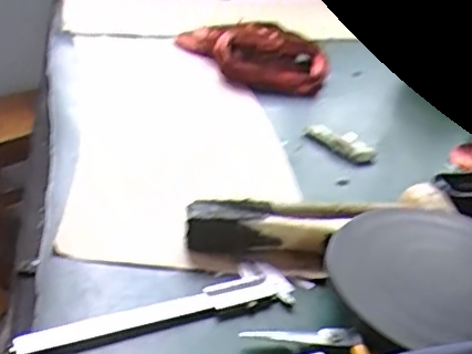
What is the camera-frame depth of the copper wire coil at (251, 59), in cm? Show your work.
Edges: (178, 34), (323, 83)
True span across the line of sight ≈ 26.2 cm
Span in the image = sqrt((323 - 178)^2 + (83 - 34)^2) = 153 px
Focal length ≈ 630 px
Depth = focal length * true span / span in the image = 630 * 26.2 / 153 = 107.9 cm
